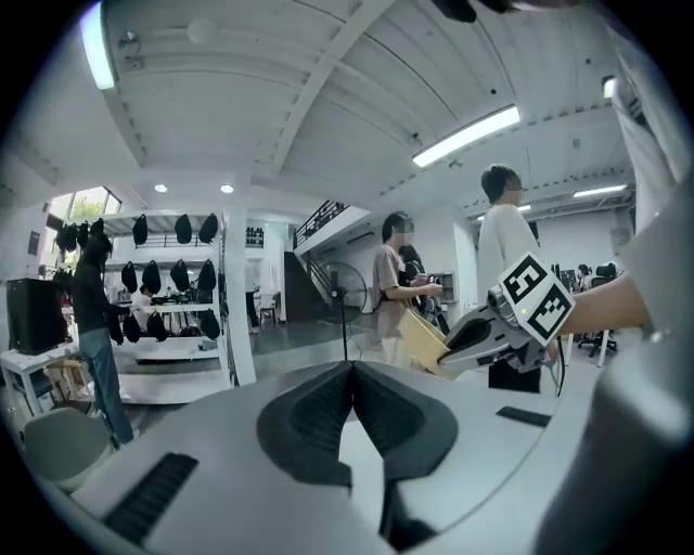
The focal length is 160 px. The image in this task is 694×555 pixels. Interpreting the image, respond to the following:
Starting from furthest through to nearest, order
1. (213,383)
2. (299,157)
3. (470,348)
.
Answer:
(299,157) → (213,383) → (470,348)

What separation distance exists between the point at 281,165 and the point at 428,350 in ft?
8.094

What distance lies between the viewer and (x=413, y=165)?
213.2 cm

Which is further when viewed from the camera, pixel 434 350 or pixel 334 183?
pixel 334 183

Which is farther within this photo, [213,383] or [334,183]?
[334,183]

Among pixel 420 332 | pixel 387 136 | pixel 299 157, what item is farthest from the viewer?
pixel 299 157

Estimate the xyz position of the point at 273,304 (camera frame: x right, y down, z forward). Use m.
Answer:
(-1.902, 0.621, 3.792)

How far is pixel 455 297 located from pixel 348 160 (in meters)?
3.397

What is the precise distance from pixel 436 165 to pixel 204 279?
3260 mm

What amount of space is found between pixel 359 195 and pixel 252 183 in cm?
184.2

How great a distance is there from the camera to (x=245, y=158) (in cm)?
173.2

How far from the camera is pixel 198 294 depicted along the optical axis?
1.104m

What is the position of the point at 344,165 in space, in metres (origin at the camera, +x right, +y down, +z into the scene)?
(-0.101, -1.700, 2.156)

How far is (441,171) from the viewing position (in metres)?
2.220

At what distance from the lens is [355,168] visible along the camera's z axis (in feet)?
7.361

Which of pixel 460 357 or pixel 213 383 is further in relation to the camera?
pixel 213 383

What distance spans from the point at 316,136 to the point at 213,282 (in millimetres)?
1945

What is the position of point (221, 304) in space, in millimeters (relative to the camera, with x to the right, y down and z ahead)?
(-1195, 233, 1278)

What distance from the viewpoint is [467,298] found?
11.397ft

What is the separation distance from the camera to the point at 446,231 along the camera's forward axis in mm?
3343

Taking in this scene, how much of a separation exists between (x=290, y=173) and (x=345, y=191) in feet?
3.281

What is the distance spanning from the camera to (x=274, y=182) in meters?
2.071

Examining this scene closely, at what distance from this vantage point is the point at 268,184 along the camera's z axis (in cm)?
208.4
